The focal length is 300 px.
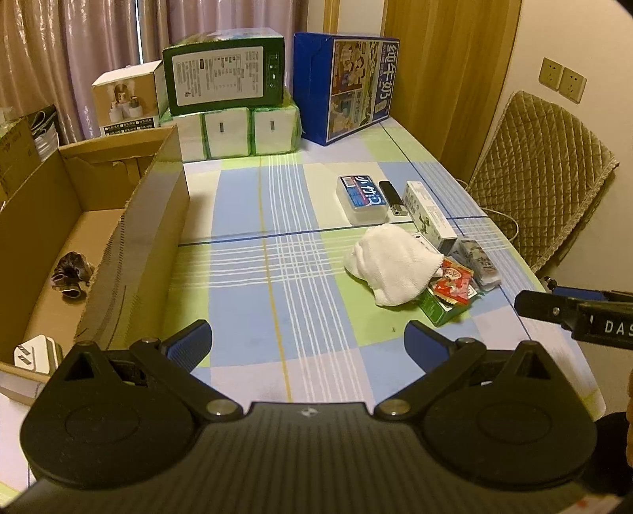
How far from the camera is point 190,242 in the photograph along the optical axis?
37.3 cm

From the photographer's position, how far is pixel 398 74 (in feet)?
2.245

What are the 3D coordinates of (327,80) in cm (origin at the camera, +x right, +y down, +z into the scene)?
(3.3, -31.3, 47.6)

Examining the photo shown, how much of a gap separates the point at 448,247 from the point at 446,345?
309mm

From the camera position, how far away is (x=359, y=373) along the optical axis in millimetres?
265

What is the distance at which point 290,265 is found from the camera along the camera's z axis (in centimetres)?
35.7

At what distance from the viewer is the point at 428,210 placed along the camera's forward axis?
38.7 centimetres

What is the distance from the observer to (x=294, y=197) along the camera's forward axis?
1.476 ft

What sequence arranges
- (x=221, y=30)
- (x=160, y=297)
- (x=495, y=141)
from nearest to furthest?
(x=160, y=297) < (x=221, y=30) < (x=495, y=141)

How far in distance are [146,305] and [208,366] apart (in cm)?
8.3

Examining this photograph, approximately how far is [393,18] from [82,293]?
0.865 m

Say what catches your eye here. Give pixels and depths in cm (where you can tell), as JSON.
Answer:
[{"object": "white plug adapter", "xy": [34, 354]}, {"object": "tabletop", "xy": [253, 285], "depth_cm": 33.3}]

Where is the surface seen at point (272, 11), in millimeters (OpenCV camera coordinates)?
(-178, -1172, 1084)

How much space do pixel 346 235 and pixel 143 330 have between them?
279mm

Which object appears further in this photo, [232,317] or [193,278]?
[193,278]

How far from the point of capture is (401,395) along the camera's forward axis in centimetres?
6.4

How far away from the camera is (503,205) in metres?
0.809

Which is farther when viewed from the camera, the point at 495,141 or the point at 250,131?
the point at 495,141
